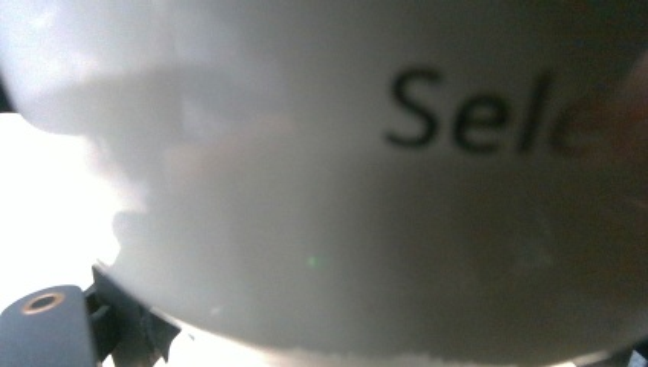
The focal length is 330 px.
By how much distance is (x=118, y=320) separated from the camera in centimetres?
7.7
